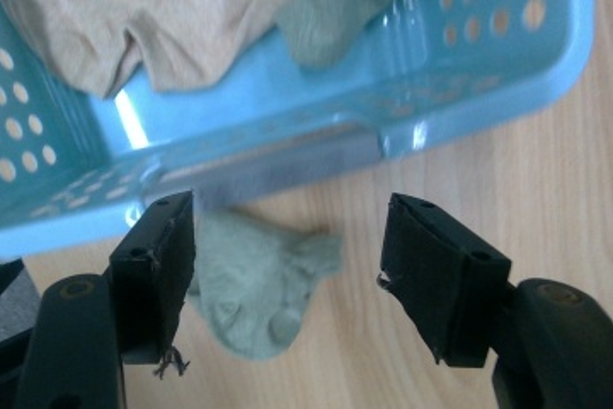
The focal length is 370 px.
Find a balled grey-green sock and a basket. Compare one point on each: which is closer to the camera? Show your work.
Balled grey-green sock: at (259, 285), depth ~ 20.2 cm
Basket: at (62, 179), depth ~ 17.7 cm
Depths: 17.7 < 20.2
Closer to the camera: basket
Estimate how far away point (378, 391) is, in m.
0.255
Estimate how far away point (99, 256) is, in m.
0.217
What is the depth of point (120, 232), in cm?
12.4
